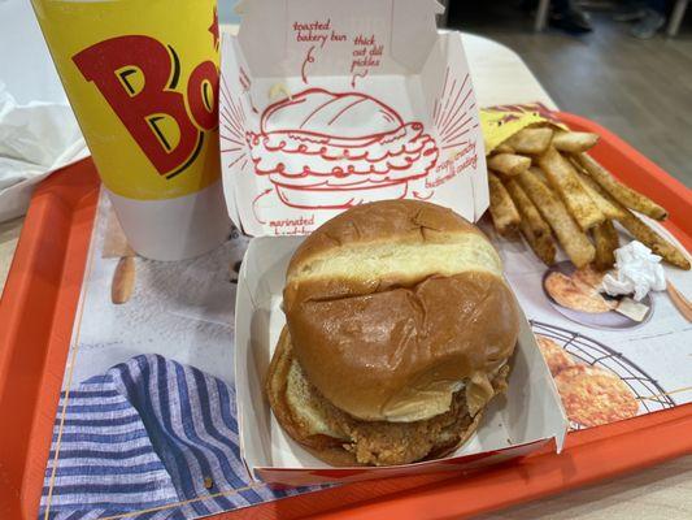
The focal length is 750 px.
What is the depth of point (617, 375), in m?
0.38
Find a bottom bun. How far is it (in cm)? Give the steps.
Pixel: (355, 432)
Opposite edges: (269, 401), (466, 440)
Span in pixels = sqrt((466 - 269)^2 + (440 - 401)^2) = 201 px
Actual span ≈ 9.1 cm
Distance = focal length * actual span / span in pixels = 750 * 9.1 / 201 = 34.0 cm
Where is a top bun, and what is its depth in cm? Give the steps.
Pixel: (399, 310)
Opposite edges: (287, 273), (513, 349)
Span in pixels = sqrt((513 - 287)^2 + (349 - 273)^2) = 238 px
Actual span ≈ 10.4 cm
Distance = focal length * actual span / span in pixels = 750 * 10.4 / 238 = 32.8 cm
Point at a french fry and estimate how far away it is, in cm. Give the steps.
Pixel: (558, 220)
Opposite edges: (523, 172), (590, 263)
Span in pixels = sqrt((590 - 523)^2 + (263 - 172)^2) = 113 px
Actual span ≈ 6.5 cm
Distance = focal length * actual span / span in pixels = 750 * 6.5 / 113 = 43.1 cm
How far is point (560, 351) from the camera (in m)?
0.39
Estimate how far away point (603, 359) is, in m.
0.39
